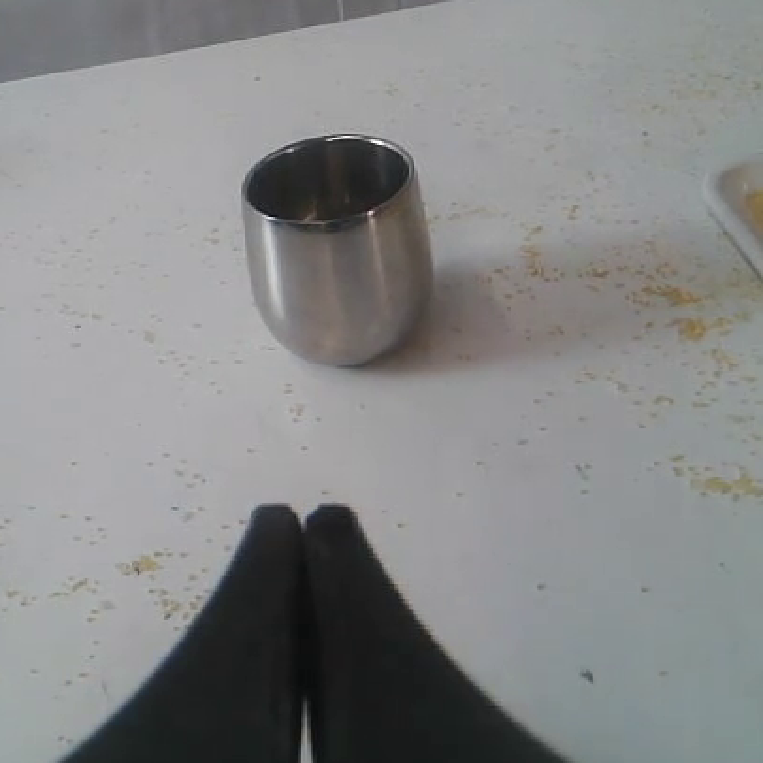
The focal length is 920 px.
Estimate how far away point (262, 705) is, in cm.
7.3
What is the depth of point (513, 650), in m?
0.27
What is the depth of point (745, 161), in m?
0.44
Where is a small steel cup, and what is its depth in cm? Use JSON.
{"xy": [332, 202], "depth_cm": 39.1}
